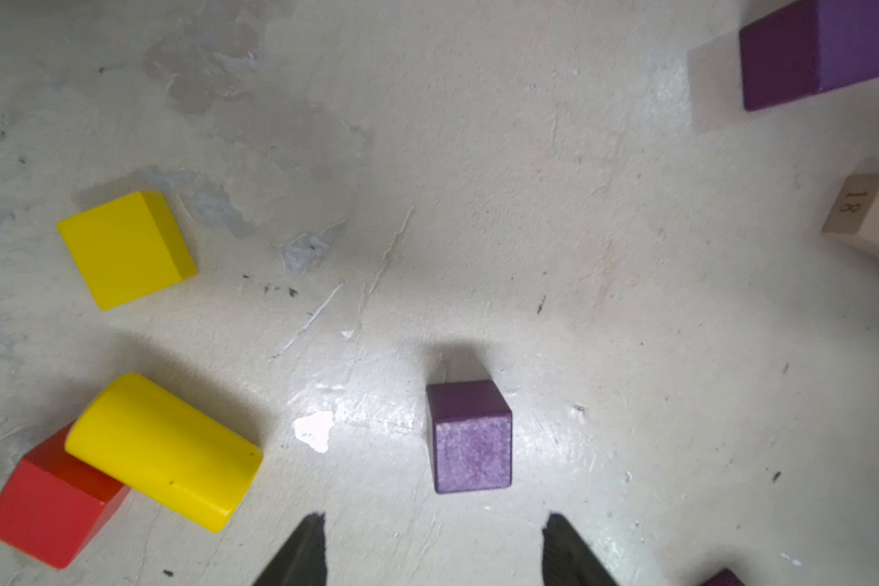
fingertips to the small dark-purple wooden block at 469,407, forward component along the approach axis only? Reply in plain English.
Around 57 mm to go.
Distance, please: fingertips to the purple cube at 823,45. Reply in plain English.
About 185 mm.
which way to nudge the arm for the small dark-purple wooden block at 469,407, left or right
Reply in plain English.
Going by the photo, right.
